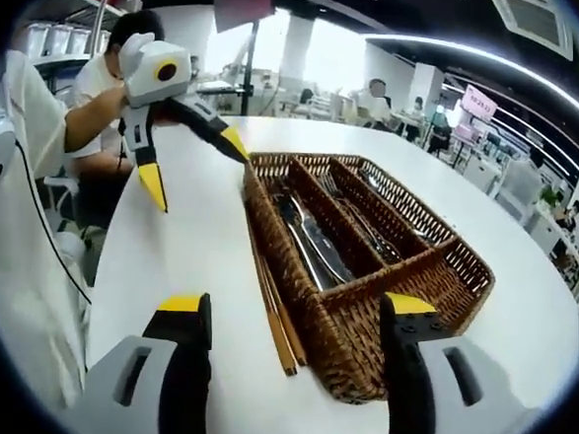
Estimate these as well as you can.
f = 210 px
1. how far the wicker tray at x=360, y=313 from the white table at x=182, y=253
196mm.
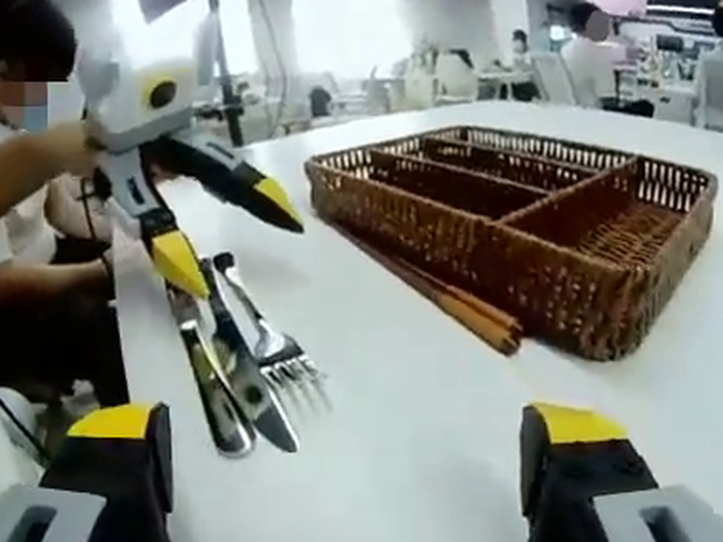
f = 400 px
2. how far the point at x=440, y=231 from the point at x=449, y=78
3436mm.
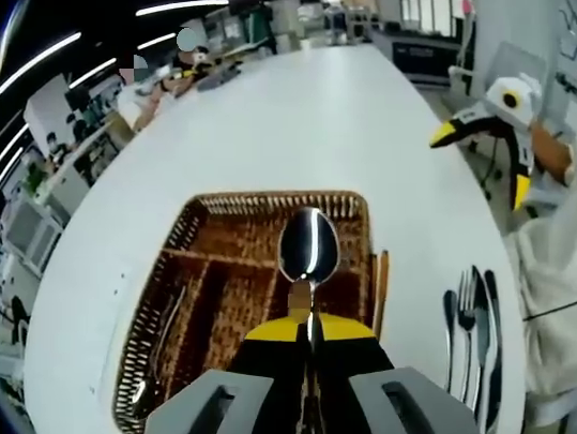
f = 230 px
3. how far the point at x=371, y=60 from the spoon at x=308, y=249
1087mm.
